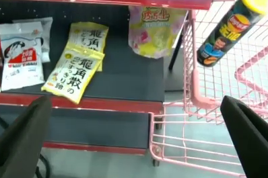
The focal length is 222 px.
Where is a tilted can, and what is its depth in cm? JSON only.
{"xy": [227, 29], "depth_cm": 49.9}
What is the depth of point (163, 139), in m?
1.065
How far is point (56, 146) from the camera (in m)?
1.052
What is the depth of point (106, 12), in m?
0.731
